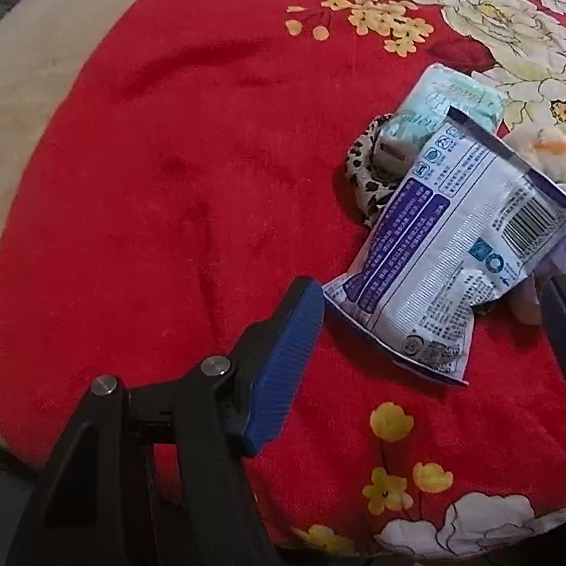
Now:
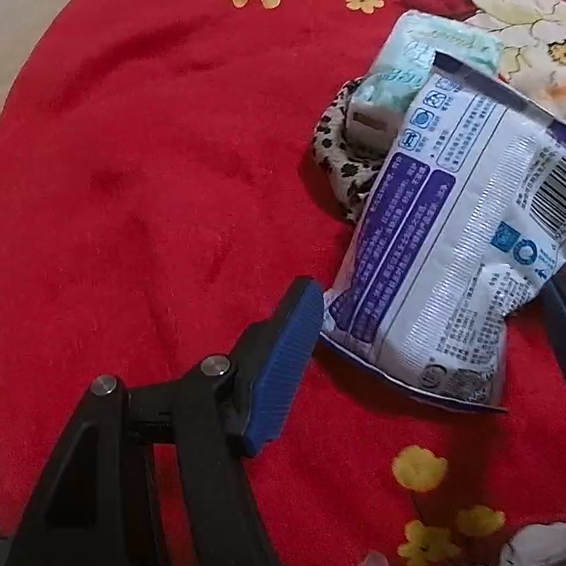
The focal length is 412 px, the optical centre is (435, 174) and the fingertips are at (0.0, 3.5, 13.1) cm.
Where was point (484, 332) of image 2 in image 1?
[455, 316]
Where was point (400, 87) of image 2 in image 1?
[419, 129]
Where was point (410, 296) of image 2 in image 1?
[405, 282]
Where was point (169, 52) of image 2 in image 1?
[229, 64]
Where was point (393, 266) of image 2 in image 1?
[396, 258]
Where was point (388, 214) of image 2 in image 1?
[398, 221]
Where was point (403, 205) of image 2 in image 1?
[410, 216]
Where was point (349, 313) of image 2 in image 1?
[358, 289]
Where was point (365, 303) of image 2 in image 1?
[371, 283]
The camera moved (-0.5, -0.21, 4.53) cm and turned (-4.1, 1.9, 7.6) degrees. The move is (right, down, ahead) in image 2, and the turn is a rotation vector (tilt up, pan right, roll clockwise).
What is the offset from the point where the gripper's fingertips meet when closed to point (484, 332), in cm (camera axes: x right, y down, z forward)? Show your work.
Same point in image 1: (455, 316)
Lens distortion: small
Without the rotation = (455, 316) rotated by (4.1, -1.9, -7.6) degrees = (457, 281)
Parallax in y = 281 - 332 = -51 px
Pixels from centre = 281 - 174 = 107 px
Depth = (focal length · move down - pixels from centre · move ahead) / parallax = (412 · (-0.21) - 107 · 4.53) / (-51) = (-86.52 - 484.71) / (-51) = -571.23 / (-51) = 11.2 cm
Right of the camera ≈ 1.4 cm
Down from the camera ≈ 4.5 cm
From the fingertips = (right, down, depth) - fingertips = (1.4, 4.5, 11.2) - (0.0, 3.5, 13.1) = (1.4, 1.0, -1.9) cm
Between the fingers? yes
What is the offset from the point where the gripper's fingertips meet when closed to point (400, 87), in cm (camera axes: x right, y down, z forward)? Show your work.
Same point in image 1: (419, 129)
Lens distortion: too large to triangulate
Depth by eye ≈ 14.7 cm
Right of the camera = (x - centre x) · depth / focal length = (400 - 435) · 14.7 / 412 = -1.2 cm
Down from the camera = (y - centre y) · depth / focal length = (87 - 174) · 14.7 / 412 = -3.1 cm
From the fingertips = (right, down, depth) - fingertips = (-1.2, -3.1, 14.7) - (0.0, 3.5, 13.1) = (-1.2, -6.6, 1.6) cm
Between the fingers? no
